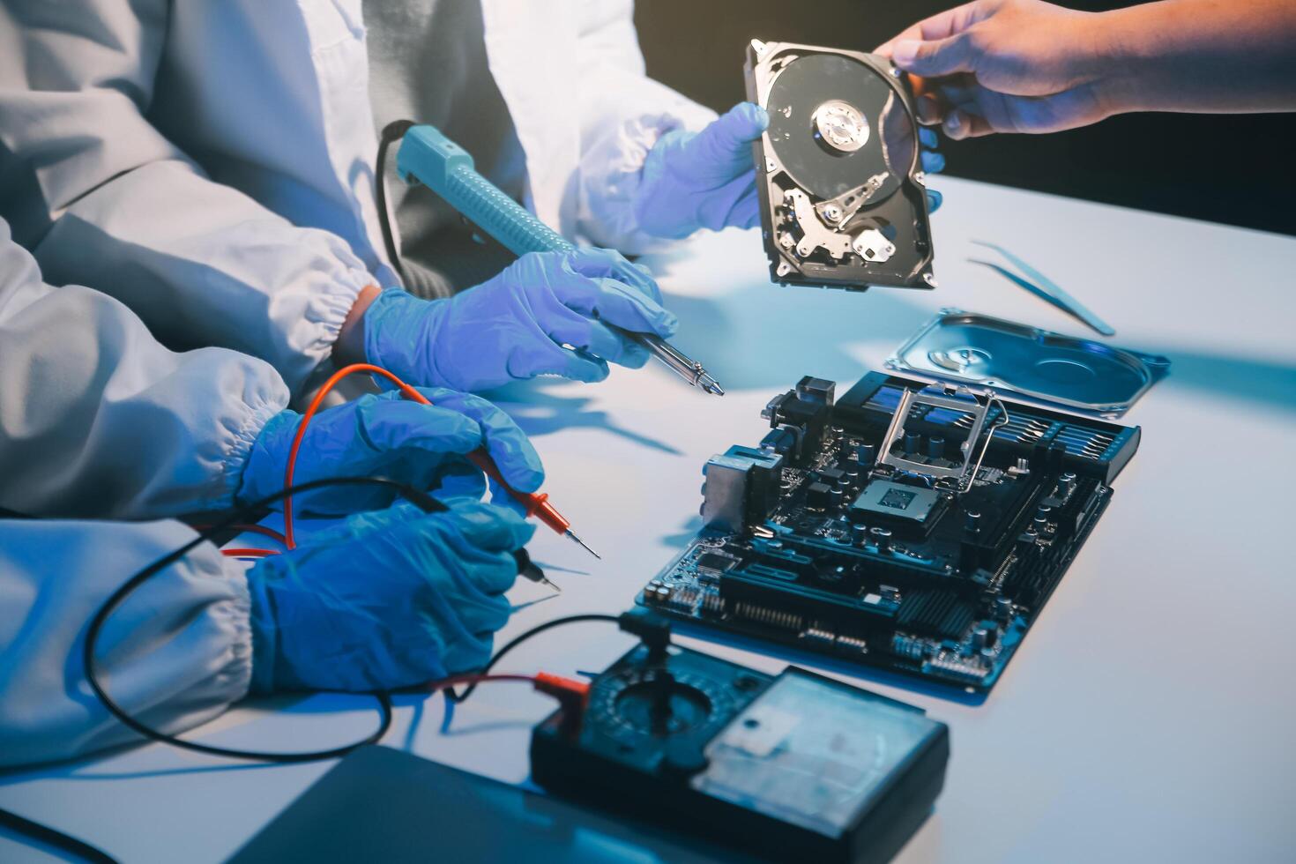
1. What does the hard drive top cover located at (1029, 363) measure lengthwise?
14.4 centimeters
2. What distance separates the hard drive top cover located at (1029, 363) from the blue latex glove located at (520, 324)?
30.1 centimeters
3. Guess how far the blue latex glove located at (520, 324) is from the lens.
94.9 centimeters
